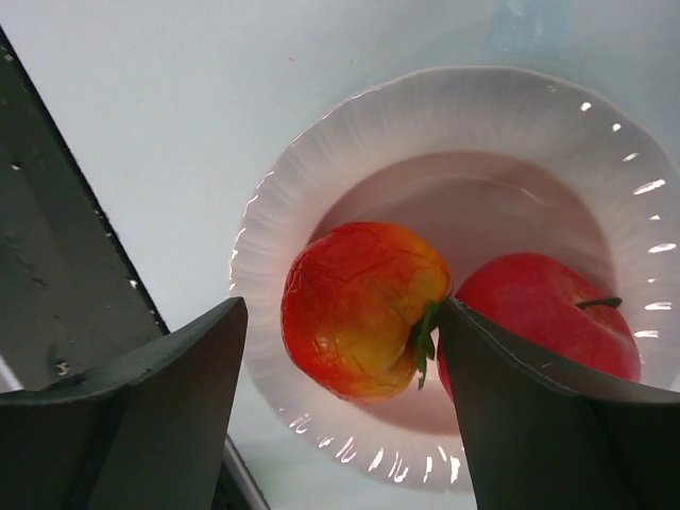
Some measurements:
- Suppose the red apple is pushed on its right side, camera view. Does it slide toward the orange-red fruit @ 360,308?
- yes
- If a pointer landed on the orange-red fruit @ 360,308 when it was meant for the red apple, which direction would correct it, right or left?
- right
